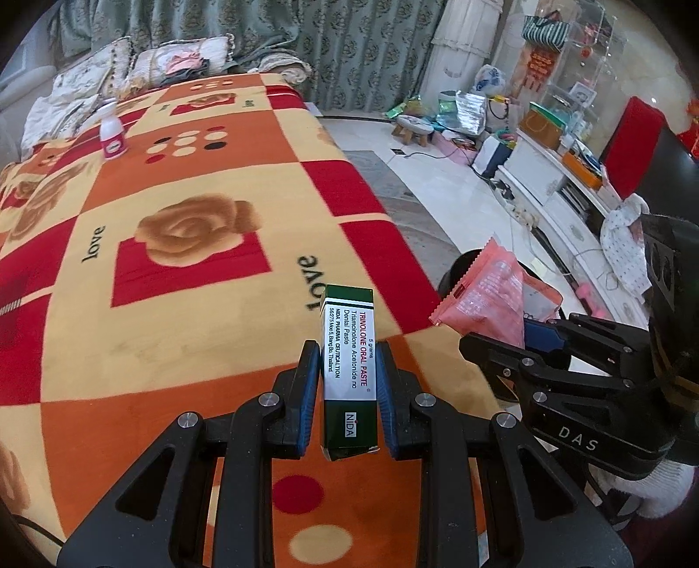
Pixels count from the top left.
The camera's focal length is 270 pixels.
Q1. Is the bed at (271, 349) located more distant from the camera compared to the spot at pixel (384, 103)?
(A) Yes
(B) No
A1. (B)

Q2. Along the viewing direction, how far away is the rose-patterned blanket at (196, 244)?
(A) 0.49 metres
(B) 0.23 metres
(C) 0.11 metres
(D) 1.06 metres
A2. (B)

Q3. camera to the spot at pixel (380, 98) distance pls
(A) 0.48 metres
(B) 0.76 metres
(C) 1.20 metres
(D) 1.89 metres
A3. (D)

Q4. Is the separation between the spot at pixel (335, 138) and the camera under 0.7 metres?
(A) No
(B) Yes
A4. (A)

Q5. The spot at pixel (384, 103) to the rose-patterned blanket at (196, 244), how far?
(A) 1.32 metres
(B) 2.36 metres
(C) 0.73 metres
(D) 0.41 metres
A5. (B)

Q6. How far back from the lens is the spot at pixel (479, 128)?
(A) 1.55 metres
(B) 0.74 metres
A6. (A)

